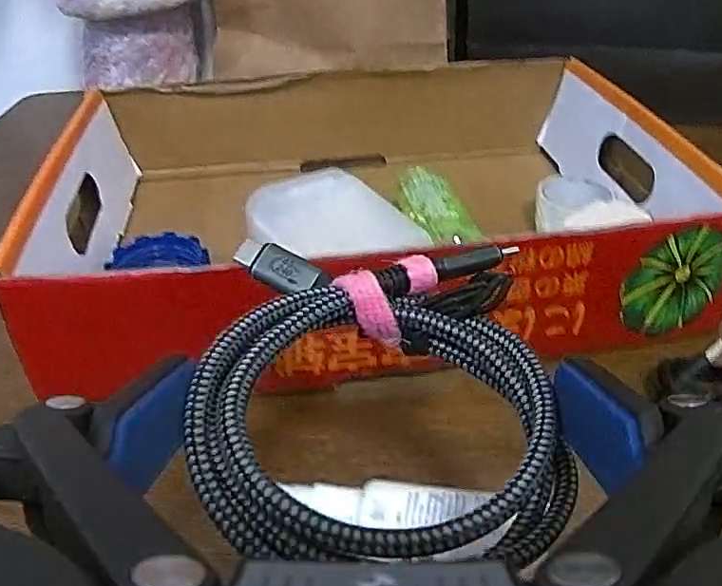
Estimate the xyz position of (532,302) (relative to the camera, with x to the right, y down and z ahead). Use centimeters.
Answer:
(7.2, 0.5, 29.5)

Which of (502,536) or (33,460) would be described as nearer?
(33,460)

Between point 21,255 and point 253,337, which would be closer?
point 253,337

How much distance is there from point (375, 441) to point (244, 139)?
268 mm

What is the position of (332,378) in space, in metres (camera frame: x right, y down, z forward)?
(-0.012, 0.037, 0.303)

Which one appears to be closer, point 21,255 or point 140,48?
point 21,255

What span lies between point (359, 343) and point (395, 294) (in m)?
0.111

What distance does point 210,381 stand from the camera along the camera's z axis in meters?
0.148

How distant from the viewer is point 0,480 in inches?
3.54

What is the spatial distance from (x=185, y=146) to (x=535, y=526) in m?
0.403

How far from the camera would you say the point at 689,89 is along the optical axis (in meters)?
0.545

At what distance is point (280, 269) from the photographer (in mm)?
199

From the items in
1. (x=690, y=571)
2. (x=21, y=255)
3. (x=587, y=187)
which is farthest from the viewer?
(x=587, y=187)

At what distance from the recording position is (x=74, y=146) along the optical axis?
1.231 ft

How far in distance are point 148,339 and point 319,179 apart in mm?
144

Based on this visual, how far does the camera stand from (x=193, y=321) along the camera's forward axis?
10.82 inches

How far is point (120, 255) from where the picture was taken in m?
0.364

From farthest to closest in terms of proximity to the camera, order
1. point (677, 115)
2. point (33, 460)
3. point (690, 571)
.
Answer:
point (677, 115) → point (33, 460) → point (690, 571)

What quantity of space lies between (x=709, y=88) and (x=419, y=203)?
0.335 m

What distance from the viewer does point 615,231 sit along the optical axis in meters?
0.279

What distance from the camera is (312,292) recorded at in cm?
17.6

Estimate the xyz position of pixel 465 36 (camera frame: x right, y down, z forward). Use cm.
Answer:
(8.4, -20.4, 53.9)
